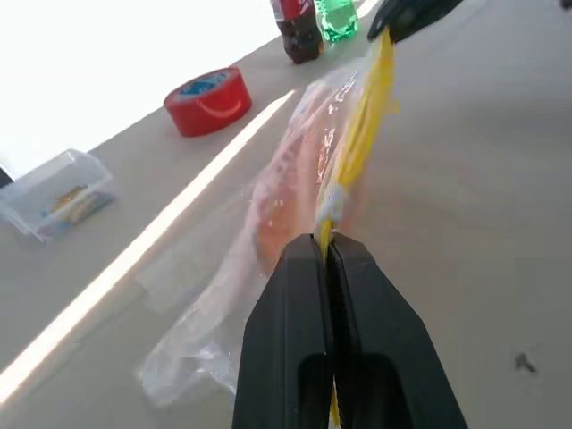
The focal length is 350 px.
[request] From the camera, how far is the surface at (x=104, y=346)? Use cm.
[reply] Estimated at 22.8 cm.
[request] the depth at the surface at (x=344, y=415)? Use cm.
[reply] About 7.0 cm.
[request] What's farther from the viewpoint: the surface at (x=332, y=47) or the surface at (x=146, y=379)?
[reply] the surface at (x=332, y=47)
